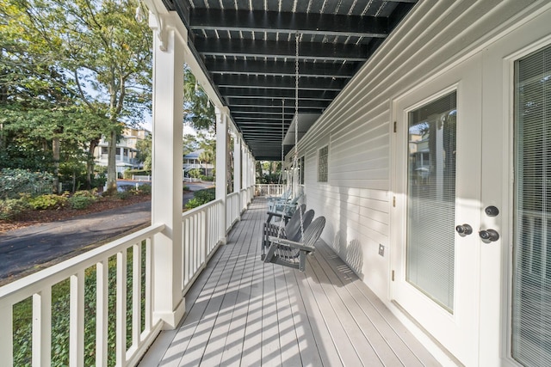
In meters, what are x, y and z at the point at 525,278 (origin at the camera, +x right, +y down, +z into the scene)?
(1.27, 0.48, 1.22)

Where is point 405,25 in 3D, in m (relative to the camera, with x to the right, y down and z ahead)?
(1.18, -1.43, 2.18)

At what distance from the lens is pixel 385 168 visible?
2.56m

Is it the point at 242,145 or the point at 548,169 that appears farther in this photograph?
the point at 242,145

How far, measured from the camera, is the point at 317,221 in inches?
118

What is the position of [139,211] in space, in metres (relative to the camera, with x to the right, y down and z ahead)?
(-2.96, 0.62, 5.26)

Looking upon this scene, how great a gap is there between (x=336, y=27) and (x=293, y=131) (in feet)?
16.9

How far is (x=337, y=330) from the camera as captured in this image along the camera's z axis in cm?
199

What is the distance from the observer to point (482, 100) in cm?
142

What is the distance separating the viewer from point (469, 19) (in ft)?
5.00

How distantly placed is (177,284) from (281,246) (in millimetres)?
1190

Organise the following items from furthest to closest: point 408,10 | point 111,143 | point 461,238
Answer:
point 111,143 > point 408,10 > point 461,238

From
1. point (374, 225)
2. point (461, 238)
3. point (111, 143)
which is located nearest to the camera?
point (461, 238)

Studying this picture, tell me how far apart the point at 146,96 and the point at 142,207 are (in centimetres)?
473

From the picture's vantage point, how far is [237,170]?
23.4 feet

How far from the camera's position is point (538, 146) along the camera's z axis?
1185mm

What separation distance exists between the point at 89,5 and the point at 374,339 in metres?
10.4

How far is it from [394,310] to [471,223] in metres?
1.20

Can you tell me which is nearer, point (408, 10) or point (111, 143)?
point (408, 10)

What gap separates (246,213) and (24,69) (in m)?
6.28

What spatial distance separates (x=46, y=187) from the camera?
3.74 m

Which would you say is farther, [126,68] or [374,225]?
[126,68]

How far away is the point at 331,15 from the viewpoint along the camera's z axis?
2430mm
